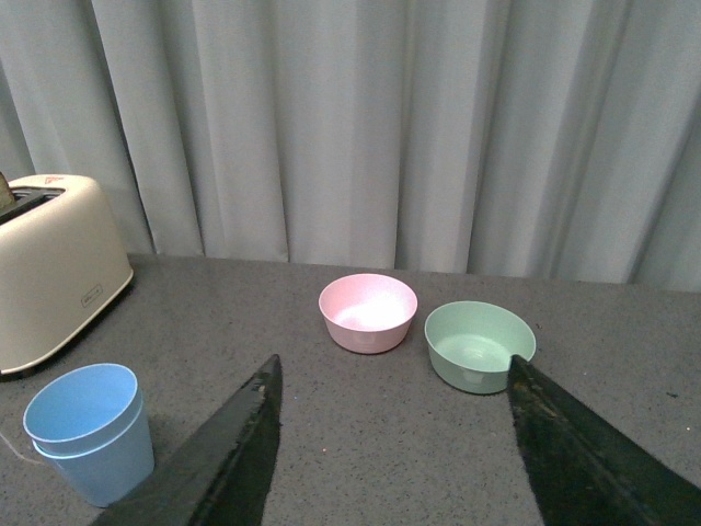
Keeping the toaster at <64, 263> where it is, which way must the green bowl at <473, 336> be moved to reach it, right or left?
left
in terms of distance from the camera, is the pink bowl at <368, 309> farther or closer than the cup at <85, 422>?
farther
If the cup at <85, 422> were pushed to the green bowl at <473, 336>, would it move closer to the viewer or farther from the viewer?
farther
To get the toaster at <64, 263> over to the pink bowl at <368, 309>, would it have to go right or left in the image?
right
The green bowl at <473, 336> is fixed in place; which horizontal direction should the cup at <85, 422> be shifted to reach it?
right
Does the pink bowl at <368, 309> have a width larger than 20 centimetres?
No.
